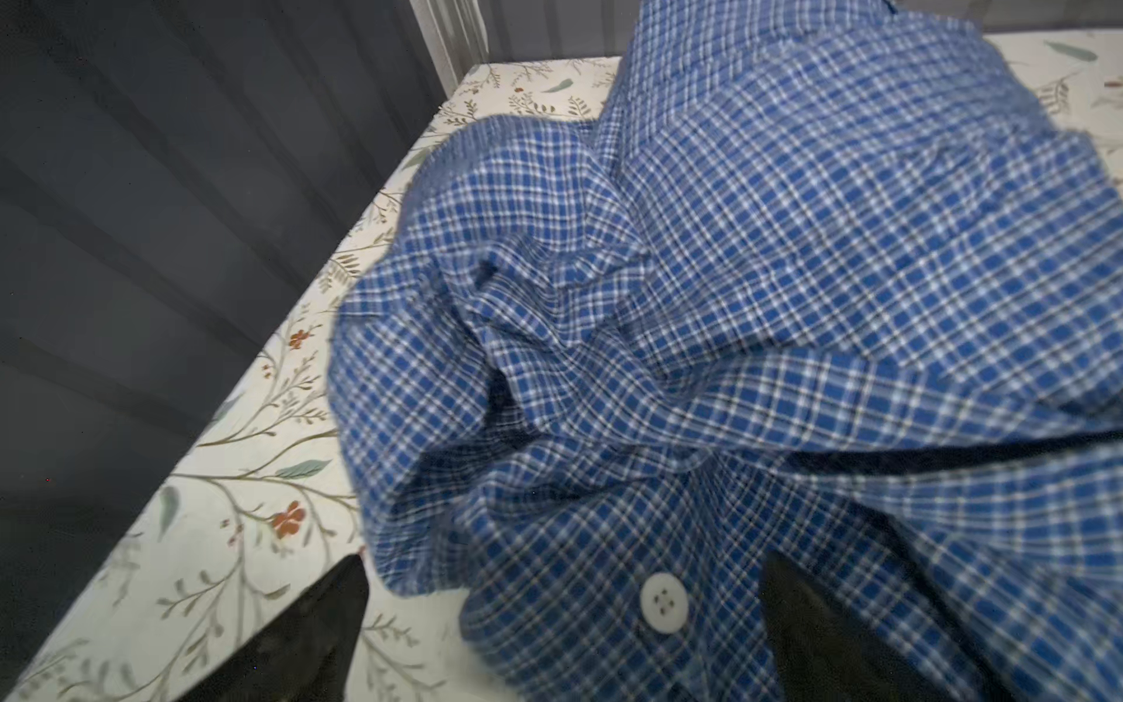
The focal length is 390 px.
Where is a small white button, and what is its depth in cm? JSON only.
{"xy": [664, 605], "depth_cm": 10.3}
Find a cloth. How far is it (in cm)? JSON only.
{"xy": [723, 325], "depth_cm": 13.1}
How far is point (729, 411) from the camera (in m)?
0.100
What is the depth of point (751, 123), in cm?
14.0
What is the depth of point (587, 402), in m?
0.121
